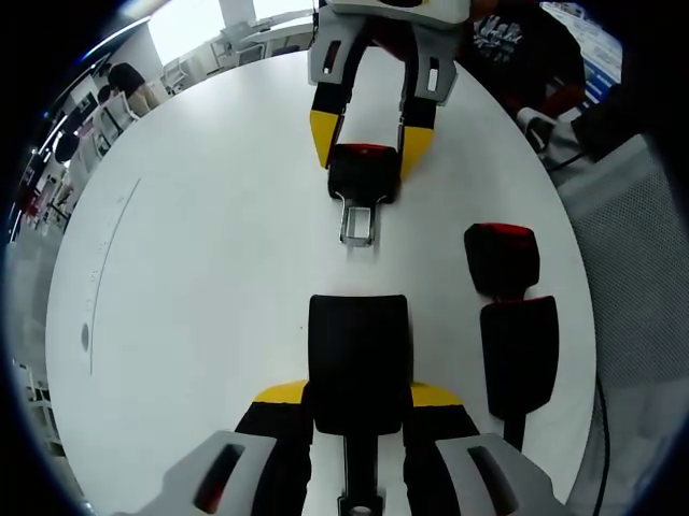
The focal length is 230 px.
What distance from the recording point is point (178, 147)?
0.223 metres

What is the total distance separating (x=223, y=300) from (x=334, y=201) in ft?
0.368

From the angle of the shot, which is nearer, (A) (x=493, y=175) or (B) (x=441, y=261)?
(B) (x=441, y=261)

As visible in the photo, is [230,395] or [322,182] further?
[322,182]

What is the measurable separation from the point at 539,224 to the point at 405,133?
152mm

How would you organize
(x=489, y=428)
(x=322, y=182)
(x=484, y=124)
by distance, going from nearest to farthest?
(x=489, y=428)
(x=322, y=182)
(x=484, y=124)

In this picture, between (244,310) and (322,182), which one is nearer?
(244,310)

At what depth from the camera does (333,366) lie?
0.101 metres

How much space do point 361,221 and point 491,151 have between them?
0.591ft

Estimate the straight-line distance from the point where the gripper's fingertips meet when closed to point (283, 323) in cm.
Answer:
6.1

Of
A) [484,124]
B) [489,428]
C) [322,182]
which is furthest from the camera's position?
[484,124]

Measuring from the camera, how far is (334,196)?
0.161 meters

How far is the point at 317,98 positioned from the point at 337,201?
82mm

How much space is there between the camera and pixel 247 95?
0.257 meters

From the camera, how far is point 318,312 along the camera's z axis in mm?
108

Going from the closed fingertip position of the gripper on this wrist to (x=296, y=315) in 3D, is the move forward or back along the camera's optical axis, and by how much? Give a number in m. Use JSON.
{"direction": "forward", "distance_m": 0.026}

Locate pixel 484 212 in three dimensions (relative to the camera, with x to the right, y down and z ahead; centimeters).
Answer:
(10.9, -5.1, 16.5)

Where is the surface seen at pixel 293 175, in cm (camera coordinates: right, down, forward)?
(-5.4, -8.5, 18.1)

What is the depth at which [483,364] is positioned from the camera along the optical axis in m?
0.126

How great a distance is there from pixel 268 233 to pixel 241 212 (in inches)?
1.49

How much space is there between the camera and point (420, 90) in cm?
11.1

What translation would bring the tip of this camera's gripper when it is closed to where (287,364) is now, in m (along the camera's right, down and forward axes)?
(-0.046, -0.001, 0.016)

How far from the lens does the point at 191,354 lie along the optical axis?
132mm

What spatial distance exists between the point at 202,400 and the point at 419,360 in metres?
0.157

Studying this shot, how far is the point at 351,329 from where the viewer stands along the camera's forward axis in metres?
0.105

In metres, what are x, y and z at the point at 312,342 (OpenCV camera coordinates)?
(-0.020, 0.033, 0.104)

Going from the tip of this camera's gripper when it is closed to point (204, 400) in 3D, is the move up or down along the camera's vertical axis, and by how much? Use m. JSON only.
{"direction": "down", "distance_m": 0.035}
